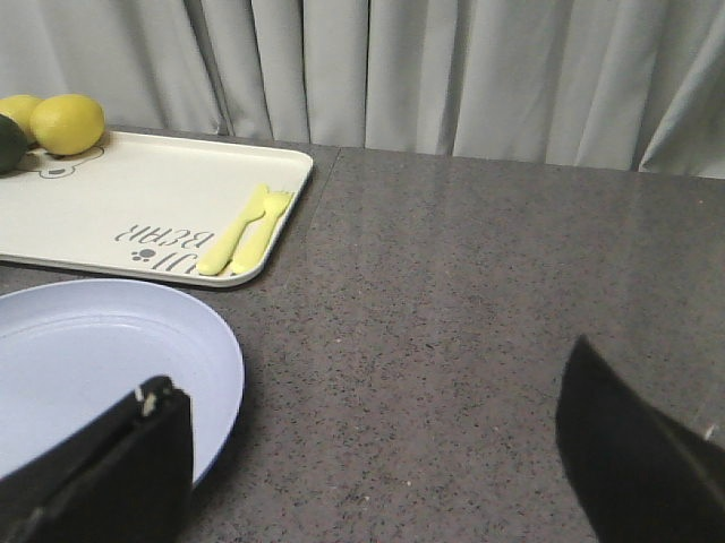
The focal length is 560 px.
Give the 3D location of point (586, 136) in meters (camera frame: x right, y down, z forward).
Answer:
(0.269, -0.145, 0.666)

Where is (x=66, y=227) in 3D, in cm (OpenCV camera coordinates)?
(-27.0, -2.8, 51.9)

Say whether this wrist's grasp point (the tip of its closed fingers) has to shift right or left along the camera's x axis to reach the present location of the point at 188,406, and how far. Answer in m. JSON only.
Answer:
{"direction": "left", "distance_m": 0.039}

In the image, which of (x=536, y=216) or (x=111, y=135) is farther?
(x=111, y=135)

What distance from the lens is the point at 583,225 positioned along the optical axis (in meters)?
0.569

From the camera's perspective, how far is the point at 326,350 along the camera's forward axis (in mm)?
403

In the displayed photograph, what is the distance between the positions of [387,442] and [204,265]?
22.4 cm

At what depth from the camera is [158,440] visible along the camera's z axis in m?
0.101

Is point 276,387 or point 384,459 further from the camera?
point 276,387

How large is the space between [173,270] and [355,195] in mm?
217

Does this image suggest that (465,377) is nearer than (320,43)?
Yes

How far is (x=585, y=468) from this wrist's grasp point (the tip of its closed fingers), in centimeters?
4.1

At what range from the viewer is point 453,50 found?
0.625 m

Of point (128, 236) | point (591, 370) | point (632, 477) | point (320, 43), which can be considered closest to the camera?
point (632, 477)

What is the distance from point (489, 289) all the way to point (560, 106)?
304mm

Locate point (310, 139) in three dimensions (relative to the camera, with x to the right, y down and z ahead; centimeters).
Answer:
(-6.2, -15.4, 72.2)

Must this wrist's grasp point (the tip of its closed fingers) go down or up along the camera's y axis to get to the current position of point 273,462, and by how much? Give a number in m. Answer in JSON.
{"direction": "down", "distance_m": 0.086}

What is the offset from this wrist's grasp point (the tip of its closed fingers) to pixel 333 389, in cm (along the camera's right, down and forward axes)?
(-2.0, 5.6, 25.6)

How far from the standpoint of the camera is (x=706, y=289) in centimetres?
48.5

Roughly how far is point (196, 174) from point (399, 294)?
29.3 cm

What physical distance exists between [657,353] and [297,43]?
19.63 inches

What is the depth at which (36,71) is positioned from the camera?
0.725 metres

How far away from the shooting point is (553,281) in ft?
1.593

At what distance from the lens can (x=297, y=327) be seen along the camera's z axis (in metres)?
0.422

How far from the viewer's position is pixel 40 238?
50.2 centimetres

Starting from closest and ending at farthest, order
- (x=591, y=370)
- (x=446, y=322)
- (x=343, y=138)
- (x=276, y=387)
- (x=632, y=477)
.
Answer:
(x=632, y=477) < (x=591, y=370) < (x=276, y=387) < (x=446, y=322) < (x=343, y=138)

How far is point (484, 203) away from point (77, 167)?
1.466 ft
